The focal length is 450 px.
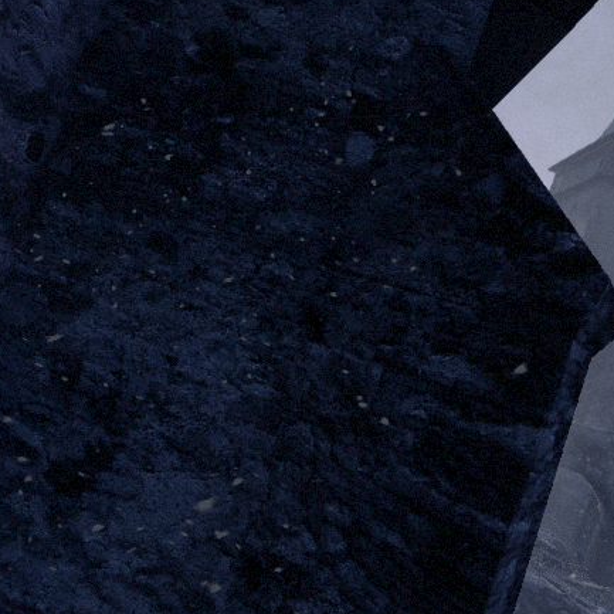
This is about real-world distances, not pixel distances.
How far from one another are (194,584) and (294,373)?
1.51m

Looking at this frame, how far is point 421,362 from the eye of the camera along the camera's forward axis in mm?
2400

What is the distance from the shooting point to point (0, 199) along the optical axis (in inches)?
102

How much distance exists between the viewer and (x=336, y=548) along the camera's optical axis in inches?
96.6

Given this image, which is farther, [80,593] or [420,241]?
[80,593]

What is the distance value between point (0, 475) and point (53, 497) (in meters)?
0.38

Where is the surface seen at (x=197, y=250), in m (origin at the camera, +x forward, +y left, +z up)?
(2.93, 0.72, 0.37)

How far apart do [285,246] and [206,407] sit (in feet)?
3.82

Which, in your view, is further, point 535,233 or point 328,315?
point 328,315

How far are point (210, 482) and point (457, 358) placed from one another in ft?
5.69

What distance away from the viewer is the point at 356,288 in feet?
9.04

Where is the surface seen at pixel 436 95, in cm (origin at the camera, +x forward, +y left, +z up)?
(271, -75, 123)

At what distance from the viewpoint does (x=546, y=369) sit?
6.71ft

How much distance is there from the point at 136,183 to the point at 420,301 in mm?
1954

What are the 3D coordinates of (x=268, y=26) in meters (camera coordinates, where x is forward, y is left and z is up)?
(2.96, 0.25, 1.83)

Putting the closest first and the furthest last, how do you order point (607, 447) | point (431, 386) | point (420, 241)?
point (431, 386), point (420, 241), point (607, 447)

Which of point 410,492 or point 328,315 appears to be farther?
point 328,315

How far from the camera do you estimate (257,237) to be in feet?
9.61

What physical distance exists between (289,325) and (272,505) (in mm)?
1105

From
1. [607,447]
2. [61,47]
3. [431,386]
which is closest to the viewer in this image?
[431,386]

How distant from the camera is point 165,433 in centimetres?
290

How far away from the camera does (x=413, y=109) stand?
2.78m

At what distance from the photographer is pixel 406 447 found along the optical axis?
92.5 inches
